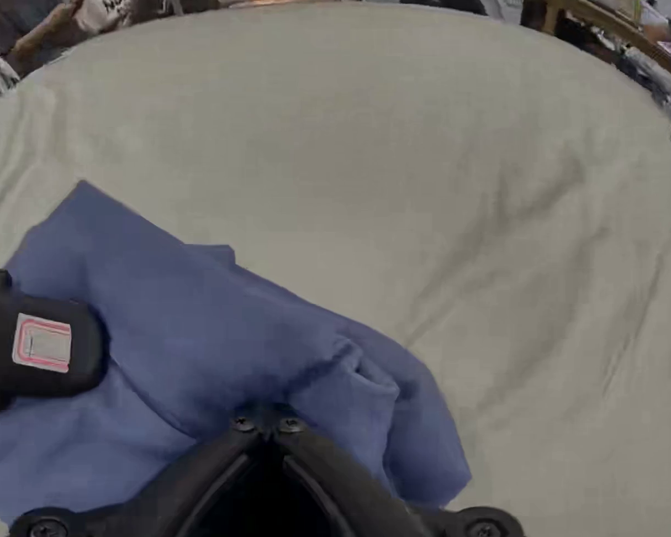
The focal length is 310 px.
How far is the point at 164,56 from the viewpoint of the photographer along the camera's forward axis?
1.217 feet

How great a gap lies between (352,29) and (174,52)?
0.951 ft

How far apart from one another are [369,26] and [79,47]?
1.079 m

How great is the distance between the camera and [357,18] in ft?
1.560

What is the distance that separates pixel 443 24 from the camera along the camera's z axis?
48.8cm

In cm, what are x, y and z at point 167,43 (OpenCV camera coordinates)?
(-29.2, -43.3, 43.2)

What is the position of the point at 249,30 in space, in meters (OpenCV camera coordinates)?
(-0.126, -0.416, 0.431)

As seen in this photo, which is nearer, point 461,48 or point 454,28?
point 461,48

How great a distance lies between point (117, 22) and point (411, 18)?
1.735 metres

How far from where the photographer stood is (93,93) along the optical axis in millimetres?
308

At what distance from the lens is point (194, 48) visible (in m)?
0.380

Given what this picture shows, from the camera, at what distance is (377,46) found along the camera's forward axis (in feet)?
1.142

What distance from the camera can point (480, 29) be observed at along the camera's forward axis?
19.36 inches

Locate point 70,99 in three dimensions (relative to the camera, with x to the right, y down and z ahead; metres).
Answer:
(-0.383, -0.266, 0.309)

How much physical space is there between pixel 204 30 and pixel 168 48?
0.410 feet

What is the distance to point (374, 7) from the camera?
1.900 feet

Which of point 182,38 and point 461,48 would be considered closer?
point 461,48

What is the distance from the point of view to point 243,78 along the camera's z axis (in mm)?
285

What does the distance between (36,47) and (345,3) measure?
137.4cm

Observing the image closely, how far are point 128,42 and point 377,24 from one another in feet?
1.976
